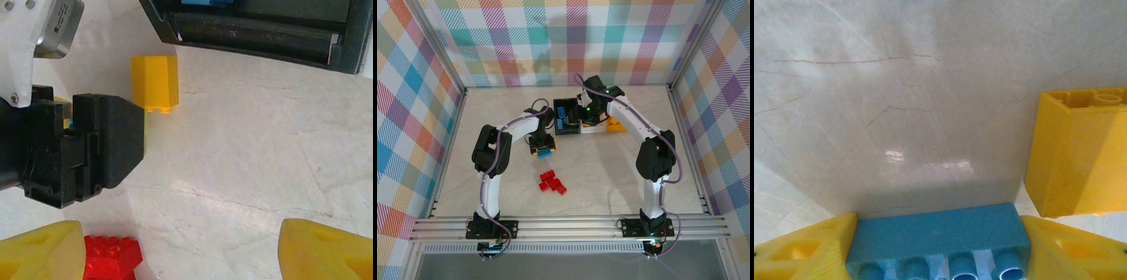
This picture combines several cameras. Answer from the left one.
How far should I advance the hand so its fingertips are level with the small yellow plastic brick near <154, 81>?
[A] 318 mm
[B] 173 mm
[B]
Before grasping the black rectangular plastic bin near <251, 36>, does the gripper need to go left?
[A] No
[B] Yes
[A]
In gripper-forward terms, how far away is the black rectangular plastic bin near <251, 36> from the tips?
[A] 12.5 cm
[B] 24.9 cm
[A]
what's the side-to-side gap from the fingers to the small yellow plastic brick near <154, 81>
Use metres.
left by 0.017 m
